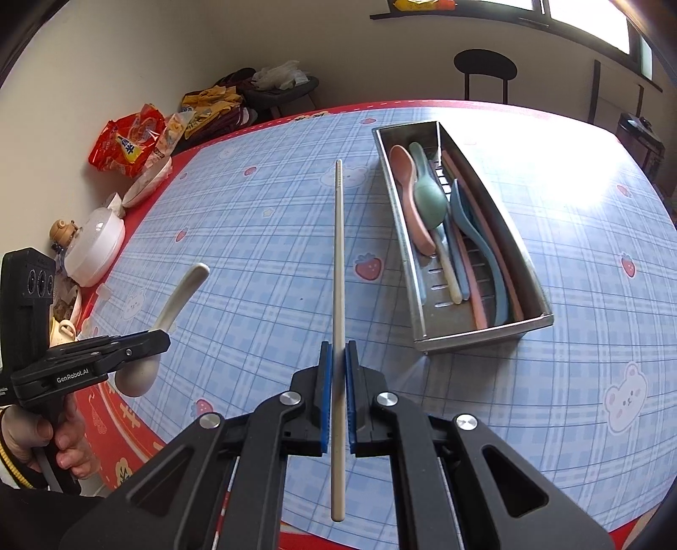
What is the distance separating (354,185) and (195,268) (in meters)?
0.210

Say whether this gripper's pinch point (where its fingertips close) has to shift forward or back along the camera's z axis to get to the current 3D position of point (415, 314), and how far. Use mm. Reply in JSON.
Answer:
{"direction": "forward", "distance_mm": 28}

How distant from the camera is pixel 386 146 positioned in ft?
1.032

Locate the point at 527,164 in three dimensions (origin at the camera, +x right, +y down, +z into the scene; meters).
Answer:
(0.252, -0.155, 0.251)

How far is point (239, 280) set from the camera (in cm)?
27.8

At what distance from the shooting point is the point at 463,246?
0.213 m

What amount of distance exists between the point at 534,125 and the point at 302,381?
20.40 inches

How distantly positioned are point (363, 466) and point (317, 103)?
4.547ft

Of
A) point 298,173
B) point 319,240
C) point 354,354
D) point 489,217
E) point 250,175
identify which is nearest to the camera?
point 354,354

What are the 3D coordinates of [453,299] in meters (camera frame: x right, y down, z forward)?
(0.093, 0.015, 0.194)

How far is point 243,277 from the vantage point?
27.7 cm

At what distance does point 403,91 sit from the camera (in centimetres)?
93.1

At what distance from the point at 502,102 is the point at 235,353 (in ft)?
4.021

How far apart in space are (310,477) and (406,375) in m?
0.108

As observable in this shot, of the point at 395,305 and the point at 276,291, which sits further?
the point at 276,291

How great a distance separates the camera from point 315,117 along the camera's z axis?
47.6 cm

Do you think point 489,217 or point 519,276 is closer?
point 519,276

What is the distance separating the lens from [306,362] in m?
0.206

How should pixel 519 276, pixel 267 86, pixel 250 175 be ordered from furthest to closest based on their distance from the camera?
pixel 267 86, pixel 250 175, pixel 519 276

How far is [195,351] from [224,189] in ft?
0.963

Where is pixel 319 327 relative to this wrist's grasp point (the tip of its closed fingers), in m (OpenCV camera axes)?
(-0.017, 0.003, 0.091)

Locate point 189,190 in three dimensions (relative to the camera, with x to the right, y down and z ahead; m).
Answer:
(-0.315, -0.194, 0.467)

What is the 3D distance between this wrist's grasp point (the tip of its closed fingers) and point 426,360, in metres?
0.085

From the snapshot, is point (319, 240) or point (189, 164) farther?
point (189, 164)

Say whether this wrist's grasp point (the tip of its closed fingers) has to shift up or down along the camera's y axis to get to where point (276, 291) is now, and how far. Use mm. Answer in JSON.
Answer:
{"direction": "up", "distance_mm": 27}

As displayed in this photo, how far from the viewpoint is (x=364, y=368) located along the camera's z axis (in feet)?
0.333

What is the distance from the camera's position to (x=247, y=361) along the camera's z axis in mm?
220
